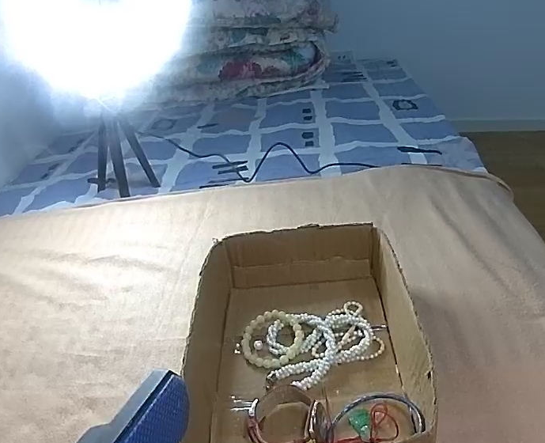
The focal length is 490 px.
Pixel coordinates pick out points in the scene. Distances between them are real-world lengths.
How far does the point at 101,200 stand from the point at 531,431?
28.44 inches

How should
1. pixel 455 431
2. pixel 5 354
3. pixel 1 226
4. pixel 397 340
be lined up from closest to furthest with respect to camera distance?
1. pixel 455 431
2. pixel 397 340
3. pixel 5 354
4. pixel 1 226

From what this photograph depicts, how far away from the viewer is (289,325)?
438mm

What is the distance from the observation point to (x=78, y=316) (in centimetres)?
51.8

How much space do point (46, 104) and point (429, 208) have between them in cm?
106.0

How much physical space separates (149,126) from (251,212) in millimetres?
603

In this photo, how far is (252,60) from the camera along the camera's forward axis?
1255 mm

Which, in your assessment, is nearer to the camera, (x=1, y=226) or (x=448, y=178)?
(x=448, y=178)

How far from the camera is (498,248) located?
0.524 metres

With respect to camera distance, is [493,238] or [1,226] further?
[1,226]

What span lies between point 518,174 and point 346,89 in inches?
25.92

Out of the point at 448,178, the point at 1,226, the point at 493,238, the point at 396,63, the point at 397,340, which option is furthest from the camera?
the point at 396,63

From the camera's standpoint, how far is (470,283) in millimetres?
476

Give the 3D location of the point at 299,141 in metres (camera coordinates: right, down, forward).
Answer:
(0.051, -0.156, 0.953)

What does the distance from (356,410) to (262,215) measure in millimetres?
357

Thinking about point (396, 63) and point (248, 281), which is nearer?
point (248, 281)

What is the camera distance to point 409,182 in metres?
0.696

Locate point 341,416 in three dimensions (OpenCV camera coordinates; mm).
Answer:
(47, 146, 344)

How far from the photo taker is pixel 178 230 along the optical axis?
2.158ft

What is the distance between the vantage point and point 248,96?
129.3 centimetres

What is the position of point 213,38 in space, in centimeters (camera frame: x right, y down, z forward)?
(-17.3, -47.7, 122.2)

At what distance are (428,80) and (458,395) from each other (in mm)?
1587

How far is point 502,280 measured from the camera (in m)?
0.471
